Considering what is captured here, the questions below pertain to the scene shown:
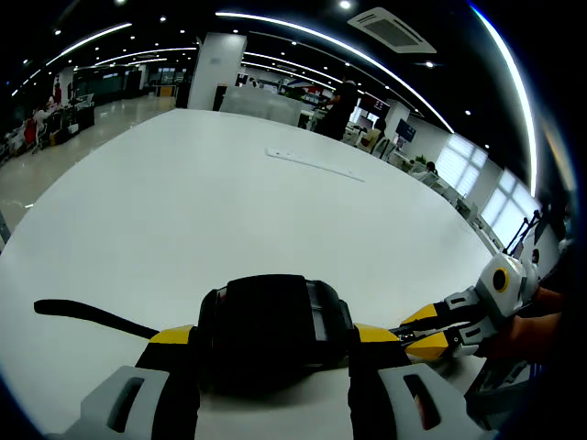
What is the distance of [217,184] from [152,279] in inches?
7.21

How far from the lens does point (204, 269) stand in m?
0.169

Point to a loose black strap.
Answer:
(87, 317)

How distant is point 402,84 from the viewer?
11.338 ft

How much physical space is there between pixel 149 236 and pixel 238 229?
0.105m

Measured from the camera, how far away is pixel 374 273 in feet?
0.769

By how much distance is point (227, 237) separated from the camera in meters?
0.209

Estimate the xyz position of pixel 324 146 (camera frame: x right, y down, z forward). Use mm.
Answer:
(168, -348, 726)

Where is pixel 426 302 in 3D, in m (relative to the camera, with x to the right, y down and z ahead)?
(0.213, 0.106, 0.217)

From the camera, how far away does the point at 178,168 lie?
0.291 meters

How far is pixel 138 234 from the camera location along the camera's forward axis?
169mm

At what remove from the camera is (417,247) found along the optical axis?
33.7 cm

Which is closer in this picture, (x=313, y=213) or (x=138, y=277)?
(x=138, y=277)

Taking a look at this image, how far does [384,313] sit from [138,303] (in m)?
0.250

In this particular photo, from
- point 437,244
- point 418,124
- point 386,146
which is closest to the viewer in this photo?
point 437,244

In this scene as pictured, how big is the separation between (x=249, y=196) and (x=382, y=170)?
74.4cm

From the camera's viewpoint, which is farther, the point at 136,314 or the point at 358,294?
the point at 358,294

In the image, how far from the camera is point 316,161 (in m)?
0.517
